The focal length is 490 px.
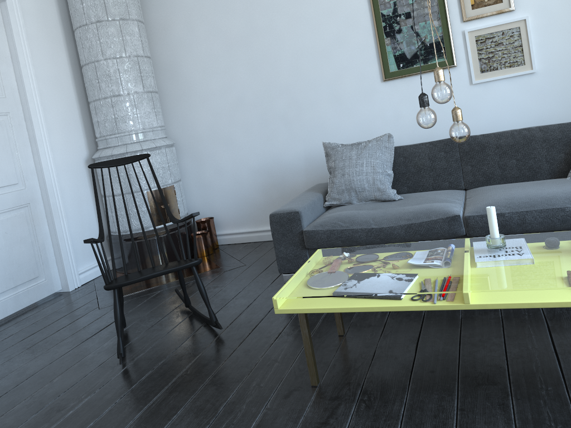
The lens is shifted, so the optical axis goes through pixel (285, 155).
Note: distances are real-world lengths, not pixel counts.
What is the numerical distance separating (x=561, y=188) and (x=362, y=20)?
1947 millimetres

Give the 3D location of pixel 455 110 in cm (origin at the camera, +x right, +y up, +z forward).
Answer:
(62, 17, 179)

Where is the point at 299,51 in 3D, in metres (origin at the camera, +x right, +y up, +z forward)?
(0.12, 0.88, 4.14)

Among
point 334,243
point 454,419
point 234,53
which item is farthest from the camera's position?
point 234,53

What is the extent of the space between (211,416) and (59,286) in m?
2.63

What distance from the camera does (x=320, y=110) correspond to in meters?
4.14

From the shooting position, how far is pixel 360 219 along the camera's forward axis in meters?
3.03

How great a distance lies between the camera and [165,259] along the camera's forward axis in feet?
9.82

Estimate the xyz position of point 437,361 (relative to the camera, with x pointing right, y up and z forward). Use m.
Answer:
(0.61, -0.82, 1.96)

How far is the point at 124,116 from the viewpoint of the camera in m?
4.16

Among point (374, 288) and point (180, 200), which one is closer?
point (180, 200)

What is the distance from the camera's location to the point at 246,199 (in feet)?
14.8

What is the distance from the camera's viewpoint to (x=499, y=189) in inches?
121

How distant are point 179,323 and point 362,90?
2.26 metres

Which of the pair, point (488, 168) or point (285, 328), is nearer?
point (285, 328)

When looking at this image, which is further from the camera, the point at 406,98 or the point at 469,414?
the point at 406,98

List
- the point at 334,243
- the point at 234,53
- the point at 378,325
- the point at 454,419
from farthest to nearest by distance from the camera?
the point at 234,53
the point at 334,243
the point at 378,325
the point at 454,419

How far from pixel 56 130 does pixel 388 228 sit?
9.46ft

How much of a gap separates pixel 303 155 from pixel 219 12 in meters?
1.47

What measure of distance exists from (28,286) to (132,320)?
120 cm

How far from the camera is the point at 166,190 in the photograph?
4.28 meters

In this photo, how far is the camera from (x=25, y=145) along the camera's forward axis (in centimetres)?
388

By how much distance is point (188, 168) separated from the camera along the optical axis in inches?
184
